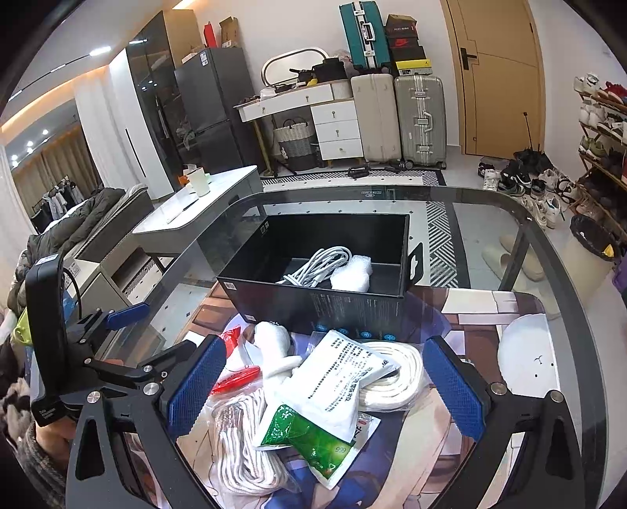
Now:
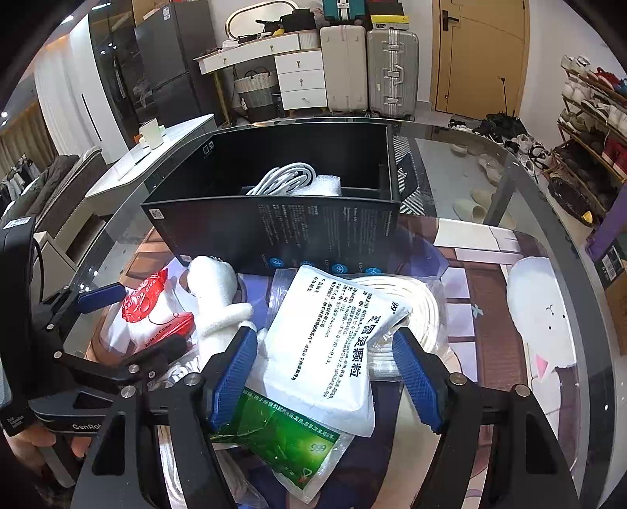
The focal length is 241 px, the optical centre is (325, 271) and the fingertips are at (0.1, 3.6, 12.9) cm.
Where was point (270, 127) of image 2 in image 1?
[313, 214]
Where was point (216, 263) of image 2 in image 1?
[275, 327]
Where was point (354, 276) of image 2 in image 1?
[369, 341]
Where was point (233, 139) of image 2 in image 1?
[284, 221]
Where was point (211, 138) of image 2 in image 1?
[266, 219]
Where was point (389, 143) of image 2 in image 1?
[407, 231]
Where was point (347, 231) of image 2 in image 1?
[370, 312]
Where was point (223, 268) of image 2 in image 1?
[280, 330]
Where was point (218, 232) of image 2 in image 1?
[279, 306]
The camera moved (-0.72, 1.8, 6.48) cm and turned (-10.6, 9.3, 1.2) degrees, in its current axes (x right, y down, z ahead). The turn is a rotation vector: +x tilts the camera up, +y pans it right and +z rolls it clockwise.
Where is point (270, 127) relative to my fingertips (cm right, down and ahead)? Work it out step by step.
In image 1: (313, 214)
Lens distortion: too large to triangulate
Estimated depth ~ 18.8 cm
Right of the camera ~ -5.0 cm
Down from the camera ~ -13.2 cm
Offset = (right, down, depth) - fingertips = (-5.0, -13.2, 18.8) - (0.1, 3.6, 12.9) = (-5.1, -16.8, 5.9) cm
Would closing now pinch that exact spot? no
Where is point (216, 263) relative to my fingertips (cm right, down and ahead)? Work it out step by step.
In image 1: (275, 327)
Lens distortion: too large to triangulate
Estimated depth ~ 14.7 cm
Right of the camera ~ -7.2 cm
Down from the camera ~ -0.5 cm
Offset = (right, down, depth) - fingertips = (-7.2, -0.5, 14.7) - (0.1, 3.6, 12.9) = (-7.3, -4.1, 1.8) cm
Would closing now pinch that exact spot? no
